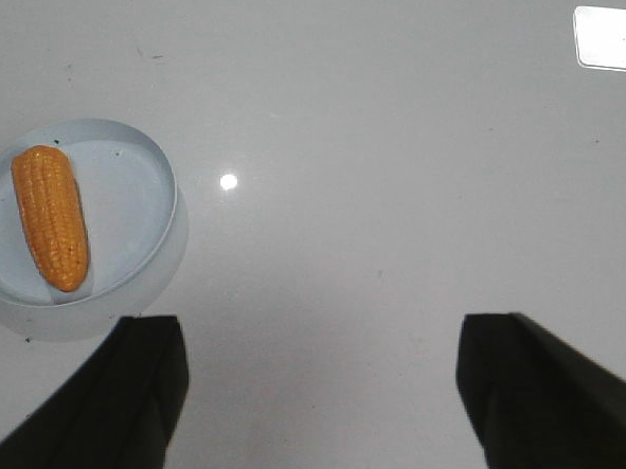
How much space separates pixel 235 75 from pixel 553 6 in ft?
1.18

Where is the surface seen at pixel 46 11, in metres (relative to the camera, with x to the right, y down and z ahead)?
(-0.297, -0.249, 0.574)

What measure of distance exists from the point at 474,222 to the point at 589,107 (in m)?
0.18

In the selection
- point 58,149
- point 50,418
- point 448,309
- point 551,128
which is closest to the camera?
point 50,418

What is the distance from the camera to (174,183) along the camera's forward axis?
0.46 metres

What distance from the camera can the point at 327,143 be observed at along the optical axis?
497mm

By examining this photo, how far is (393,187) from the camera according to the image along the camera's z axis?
476 millimetres

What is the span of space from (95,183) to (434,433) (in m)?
0.36

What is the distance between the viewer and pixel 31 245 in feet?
1.37

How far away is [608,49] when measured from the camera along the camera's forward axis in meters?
0.55

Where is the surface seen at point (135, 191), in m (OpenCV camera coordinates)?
(-0.162, -0.040, 0.475)

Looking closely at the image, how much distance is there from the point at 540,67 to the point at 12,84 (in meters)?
0.54

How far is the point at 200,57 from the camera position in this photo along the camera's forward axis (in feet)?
1.78

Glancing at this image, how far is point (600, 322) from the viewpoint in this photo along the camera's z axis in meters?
0.42

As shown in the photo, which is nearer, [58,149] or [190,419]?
[190,419]

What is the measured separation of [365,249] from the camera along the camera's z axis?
1.477 feet

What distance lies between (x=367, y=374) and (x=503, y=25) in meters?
0.40

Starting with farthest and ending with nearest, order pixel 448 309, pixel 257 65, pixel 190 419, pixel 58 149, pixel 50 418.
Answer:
pixel 257 65
pixel 58 149
pixel 448 309
pixel 190 419
pixel 50 418

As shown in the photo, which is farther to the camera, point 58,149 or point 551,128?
point 551,128

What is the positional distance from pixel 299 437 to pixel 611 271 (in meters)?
0.29

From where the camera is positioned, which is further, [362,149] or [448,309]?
[362,149]

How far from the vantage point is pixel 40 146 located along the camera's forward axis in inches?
18.05

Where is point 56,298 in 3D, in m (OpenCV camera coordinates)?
(-0.209, 0.052, 0.430)
